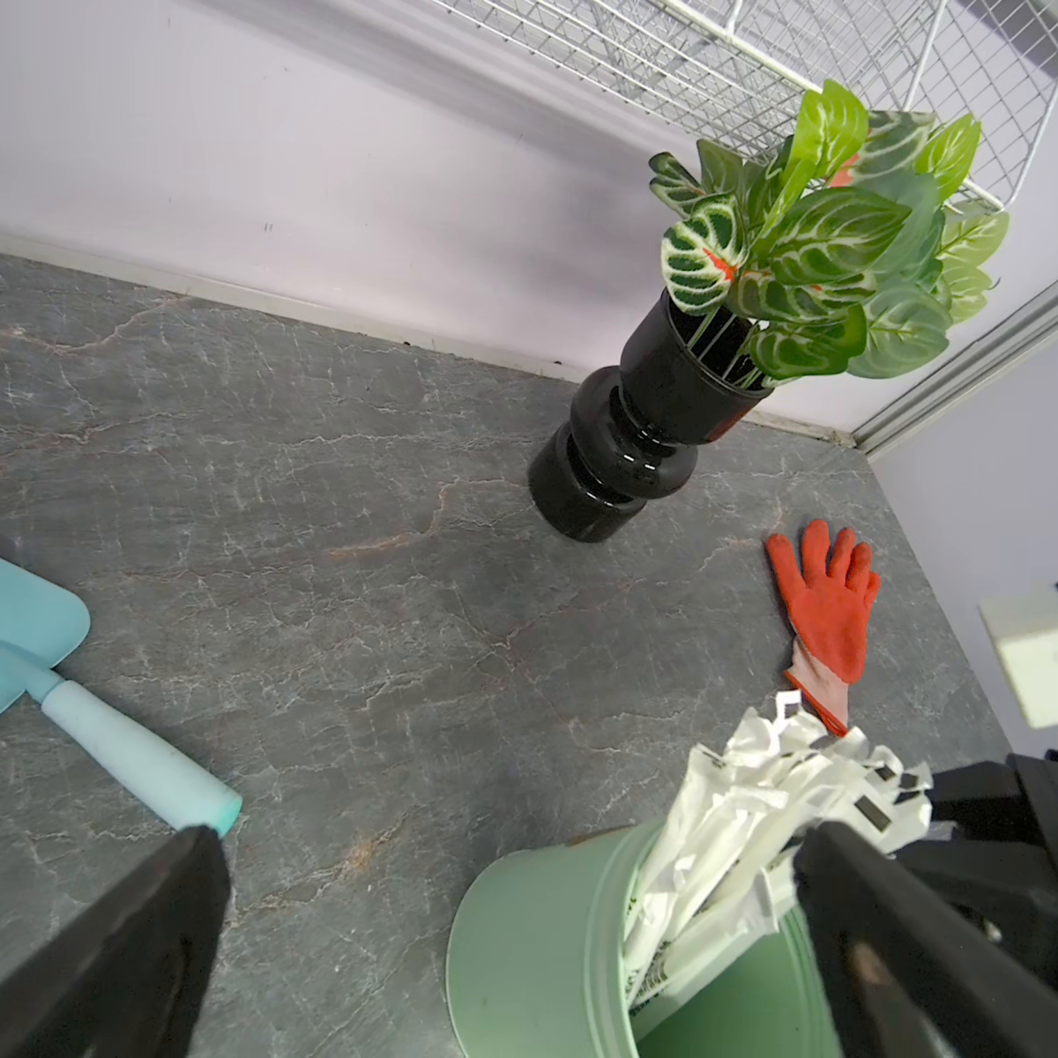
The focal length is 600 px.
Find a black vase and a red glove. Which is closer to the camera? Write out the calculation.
Black vase: at (654, 406), depth ≈ 37.3 cm
Red glove: at (830, 597), depth ≈ 57.8 cm
Compare the depths: 37.3 < 57.8
Closer to the camera: black vase
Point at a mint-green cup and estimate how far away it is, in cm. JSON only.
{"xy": [536, 927], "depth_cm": 24.5}
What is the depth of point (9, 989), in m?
0.06
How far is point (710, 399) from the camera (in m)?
0.36
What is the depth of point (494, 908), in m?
0.29
